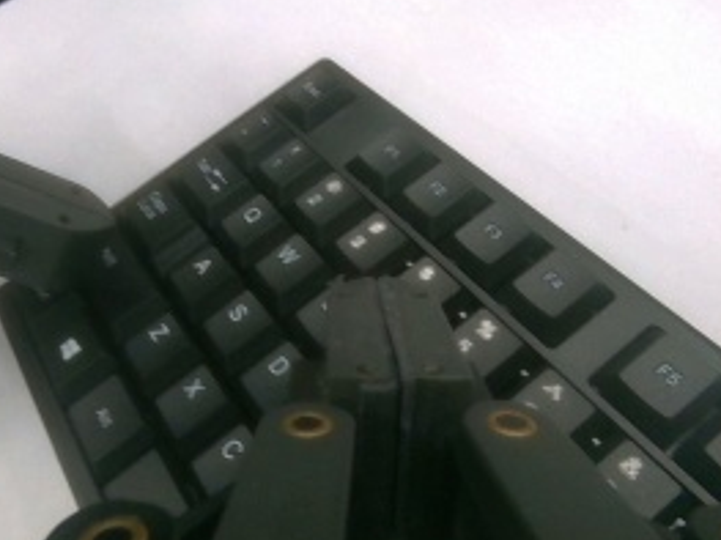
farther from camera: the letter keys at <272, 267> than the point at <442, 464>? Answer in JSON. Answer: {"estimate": true}
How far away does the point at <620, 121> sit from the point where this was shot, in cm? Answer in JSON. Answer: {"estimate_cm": 18.4}
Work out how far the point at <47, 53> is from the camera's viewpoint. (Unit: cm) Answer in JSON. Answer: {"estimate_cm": 25.9}
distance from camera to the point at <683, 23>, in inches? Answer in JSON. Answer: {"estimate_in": 8.0}
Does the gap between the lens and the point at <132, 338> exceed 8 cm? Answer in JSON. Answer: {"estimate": true}
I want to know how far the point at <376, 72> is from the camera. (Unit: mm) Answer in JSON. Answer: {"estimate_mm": 215}
